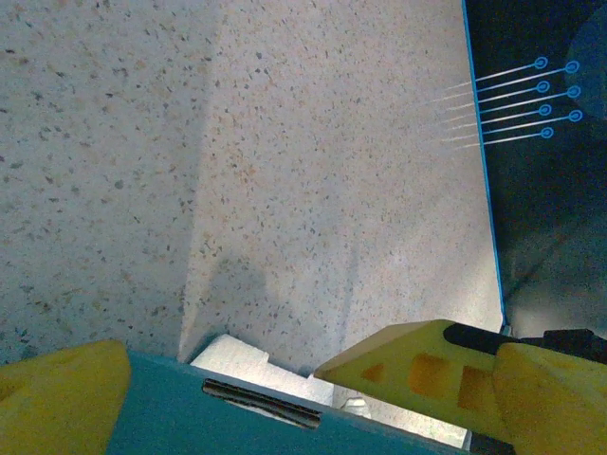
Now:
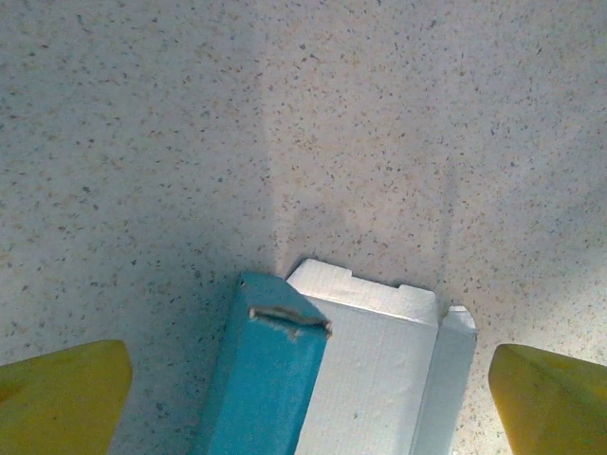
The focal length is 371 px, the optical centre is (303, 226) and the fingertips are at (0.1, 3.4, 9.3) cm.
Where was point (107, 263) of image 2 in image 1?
out of view
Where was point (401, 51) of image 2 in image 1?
[336, 112]
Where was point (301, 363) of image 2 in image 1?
out of view
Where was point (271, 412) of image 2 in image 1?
out of view
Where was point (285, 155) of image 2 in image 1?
[217, 180]
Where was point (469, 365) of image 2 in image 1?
out of view
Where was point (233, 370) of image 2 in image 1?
out of view
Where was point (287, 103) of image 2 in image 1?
[231, 113]
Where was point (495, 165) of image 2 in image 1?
[381, 250]
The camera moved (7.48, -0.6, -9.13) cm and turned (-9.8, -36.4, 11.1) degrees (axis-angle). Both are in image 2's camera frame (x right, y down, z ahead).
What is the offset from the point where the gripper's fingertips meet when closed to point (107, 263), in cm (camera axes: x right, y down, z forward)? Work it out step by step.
In image 1: out of view, so can't triangulate
Estimated depth ≈ 22.4 cm
Right of the camera ≈ -12.0 cm
Down from the camera ≈ 2.3 cm
From the fingertips = (right, down, depth) - fingertips = (-12.0, 2.3, 22.4) - (0.1, 3.4, 9.3) = (-12.1, -1.1, 13.1) cm
Is that point where the fingertips would close? no
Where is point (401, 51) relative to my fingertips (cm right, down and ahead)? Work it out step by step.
In image 1: (336, 112)
Lens distortion: small
Corrected for the turn = (336, 112) rotated by (9.8, 36.4, -11.1) degrees = (602, -50)
Shift in x = 602 - 401 = 201 px
Pixels from centre = 602 - 303 = 299 px
Depth = (focal length · move right - pixels from centre · move ahead) / shift = (371 · 7.48 - 299 · (-9.13)) / 201 = (2775.08 - (-2729.87)) / 201 = 5504.95 / 201 = 27.4 cm
Right of the camera ≈ 7.3 cm
Down from the camera ≈ -13.1 cm
From the fingertips = (right, down, depth) - fingertips = (7.3, -13.1, 27.4) - (0.1, 3.4, 9.3) = (7.2, -16.5, 18.1) cm
Is that point where the fingertips would close? no
